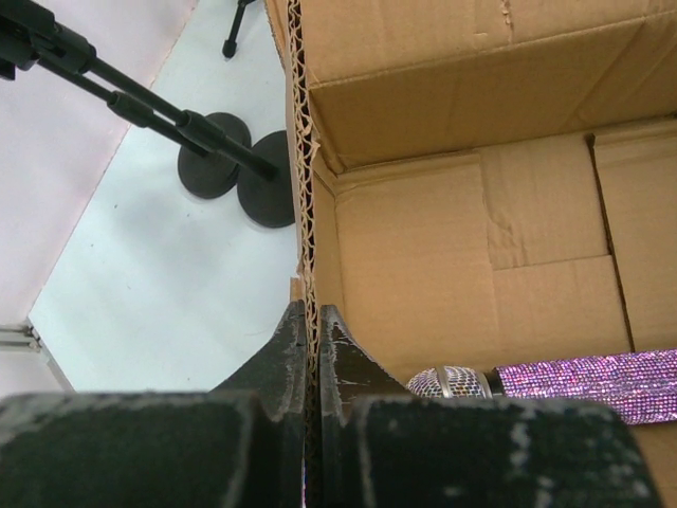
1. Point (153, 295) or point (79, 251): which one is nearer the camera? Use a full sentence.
Looking at point (153, 295) and point (79, 251), the camera sits closer to point (153, 295).
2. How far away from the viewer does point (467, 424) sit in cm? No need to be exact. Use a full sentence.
Relative to the camera, point (467, 424) sits at a depth of 3 cm.
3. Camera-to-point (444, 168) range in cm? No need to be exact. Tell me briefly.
Point (444, 168) has a depth from the camera of 32 cm.
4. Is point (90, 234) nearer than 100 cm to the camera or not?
yes
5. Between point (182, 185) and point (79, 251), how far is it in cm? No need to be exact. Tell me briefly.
Point (79, 251) and point (182, 185) are 22 cm apart.
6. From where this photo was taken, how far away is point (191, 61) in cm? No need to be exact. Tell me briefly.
The scene depth at point (191, 61) is 63 cm.
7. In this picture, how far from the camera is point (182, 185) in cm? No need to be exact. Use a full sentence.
From the viewpoint of this photo, point (182, 185) is 58 cm away.
